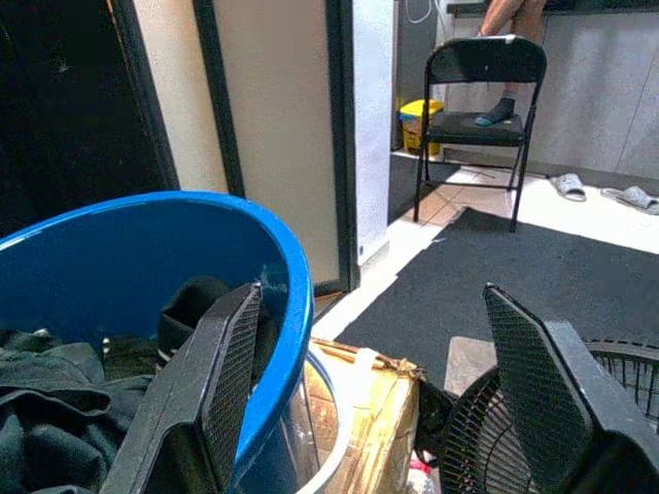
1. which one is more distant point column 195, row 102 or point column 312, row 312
Point column 195, row 102
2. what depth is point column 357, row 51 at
Approximately 104.4 centimetres
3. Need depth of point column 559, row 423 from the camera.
Approximately 7.4 centimetres
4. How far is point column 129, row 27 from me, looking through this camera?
Approximately 42.8 centimetres
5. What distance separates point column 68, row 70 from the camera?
Approximately 38.7 centimetres
